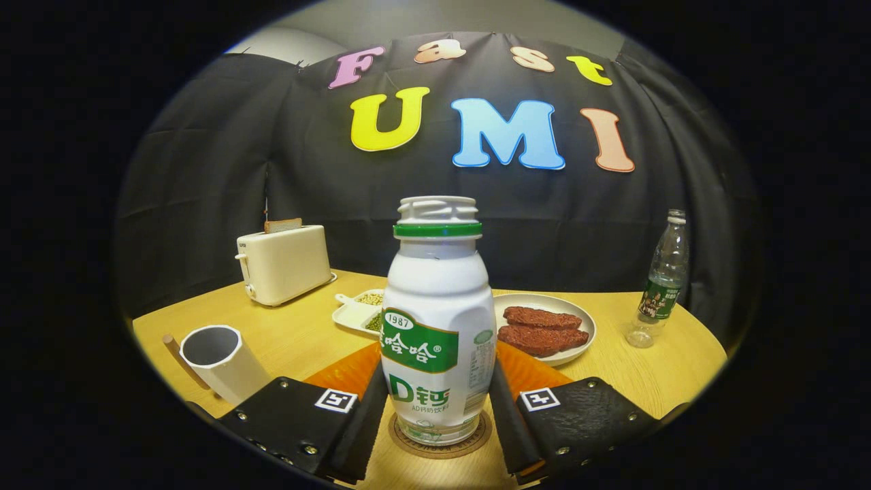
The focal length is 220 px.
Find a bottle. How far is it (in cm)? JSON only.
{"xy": [437, 327], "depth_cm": 7.9}
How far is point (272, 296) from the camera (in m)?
0.357
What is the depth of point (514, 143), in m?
0.574
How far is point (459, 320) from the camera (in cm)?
8.1
